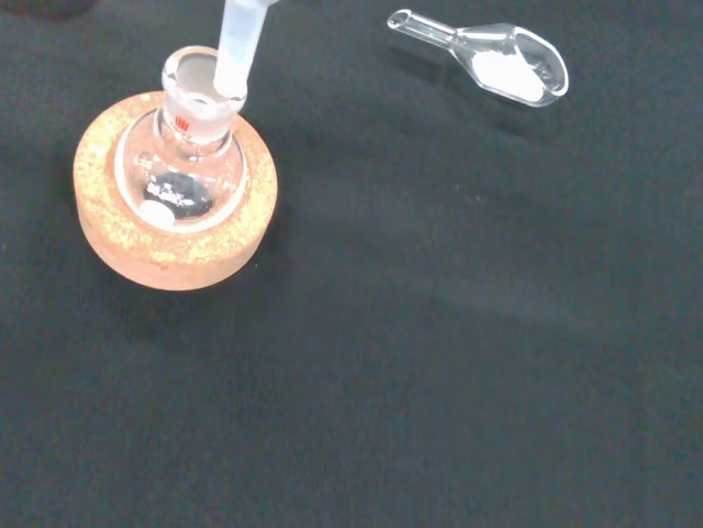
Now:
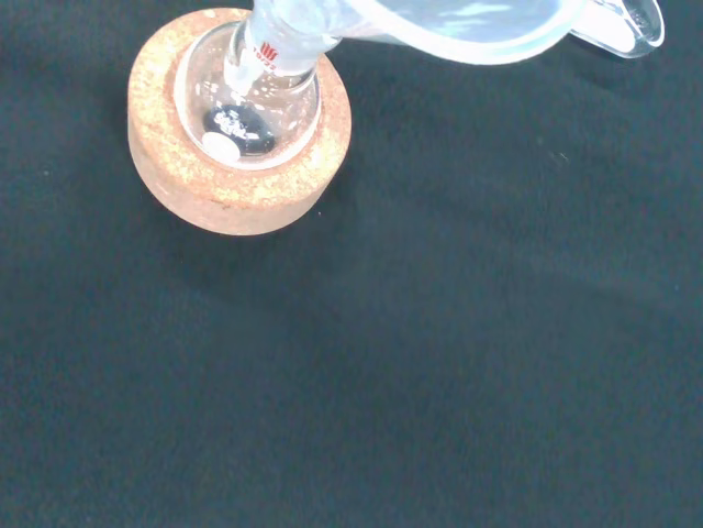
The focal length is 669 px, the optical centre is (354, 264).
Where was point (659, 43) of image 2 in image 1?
[564, 92]
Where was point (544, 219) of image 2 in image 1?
[463, 258]
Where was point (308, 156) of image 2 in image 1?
[238, 217]
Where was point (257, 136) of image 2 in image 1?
[192, 202]
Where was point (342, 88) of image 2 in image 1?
[268, 155]
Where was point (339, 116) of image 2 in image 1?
[266, 179]
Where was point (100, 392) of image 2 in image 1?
[57, 440]
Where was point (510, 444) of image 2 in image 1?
[436, 465]
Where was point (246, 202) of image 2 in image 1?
[182, 262]
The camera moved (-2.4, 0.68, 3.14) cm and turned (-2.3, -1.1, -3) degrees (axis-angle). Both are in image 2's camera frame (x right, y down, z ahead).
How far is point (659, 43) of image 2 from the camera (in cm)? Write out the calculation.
In image 1: (564, 92)
Lens distortion: small
Without the rotation = (564, 92) rotated by (2.3, 1.1, 3) degrees = (590, 74)
Disparity in x = 590 - 659 = -69 px
Pixels from centre = 590 - 354 = 236 px
Depth = (focal length · move right - pixels from centre · move ahead) / disparity = (669 · (-2.4) - 236 · 3.14) / (-69) = (-1605.6 - 741.04) / (-69) = -2346.64 / (-69) = 34.0 cm
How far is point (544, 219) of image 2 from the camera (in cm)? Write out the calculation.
In image 1: (463, 258)
Lens distortion: small
Without the rotation = (463, 258) rotated by (2.3, 1.1, 3) degrees = (477, 237)
Disparity in x = 477 - 544 = -67 px
Pixels from centre = 477 - 354 = 123 px
Depth = (focal length · move right - pixels from centre · move ahead) / disparity = (669 · (-2.4) - 123 · 3.14) / (-67) = (-1605.6 - 386.22) / (-67) = -1991.82 / (-67) = 29.7 cm
